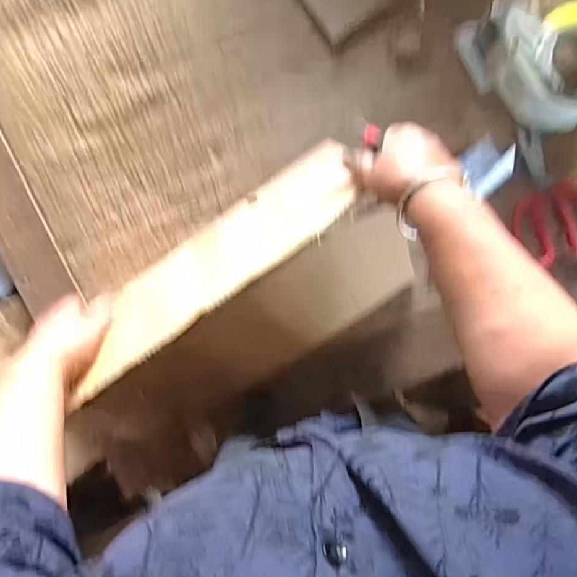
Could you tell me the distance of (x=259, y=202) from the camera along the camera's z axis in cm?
62.4

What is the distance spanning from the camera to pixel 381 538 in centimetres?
21.8

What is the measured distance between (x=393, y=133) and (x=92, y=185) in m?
0.434

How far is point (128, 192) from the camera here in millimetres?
692

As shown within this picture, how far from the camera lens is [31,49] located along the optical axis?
69.2cm

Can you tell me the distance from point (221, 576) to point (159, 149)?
1.967 feet

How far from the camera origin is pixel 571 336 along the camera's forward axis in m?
0.305

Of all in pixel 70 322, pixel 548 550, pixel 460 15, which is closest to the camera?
pixel 548 550

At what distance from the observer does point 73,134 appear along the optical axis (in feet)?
2.277

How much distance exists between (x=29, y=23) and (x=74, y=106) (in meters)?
0.109

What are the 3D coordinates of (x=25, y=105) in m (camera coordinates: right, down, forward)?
(-0.348, -0.233, 0.695)

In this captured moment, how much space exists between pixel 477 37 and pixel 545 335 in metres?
0.458

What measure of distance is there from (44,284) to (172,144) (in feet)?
0.881

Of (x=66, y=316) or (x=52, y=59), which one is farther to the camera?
(x=52, y=59)

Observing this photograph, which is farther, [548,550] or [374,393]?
[374,393]

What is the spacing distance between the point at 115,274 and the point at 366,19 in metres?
0.466

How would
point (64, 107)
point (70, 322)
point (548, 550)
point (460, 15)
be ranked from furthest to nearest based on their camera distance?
point (64, 107) → point (460, 15) → point (70, 322) → point (548, 550)

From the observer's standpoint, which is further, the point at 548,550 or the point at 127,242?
the point at 127,242

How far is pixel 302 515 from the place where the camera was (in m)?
0.224

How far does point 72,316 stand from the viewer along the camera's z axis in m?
0.543

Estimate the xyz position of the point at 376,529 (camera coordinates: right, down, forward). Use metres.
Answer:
(0.045, 0.124, 0.222)

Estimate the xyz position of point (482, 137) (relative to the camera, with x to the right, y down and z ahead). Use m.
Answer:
(0.258, -0.190, 0.643)

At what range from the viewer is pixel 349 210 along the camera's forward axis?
48.5 centimetres
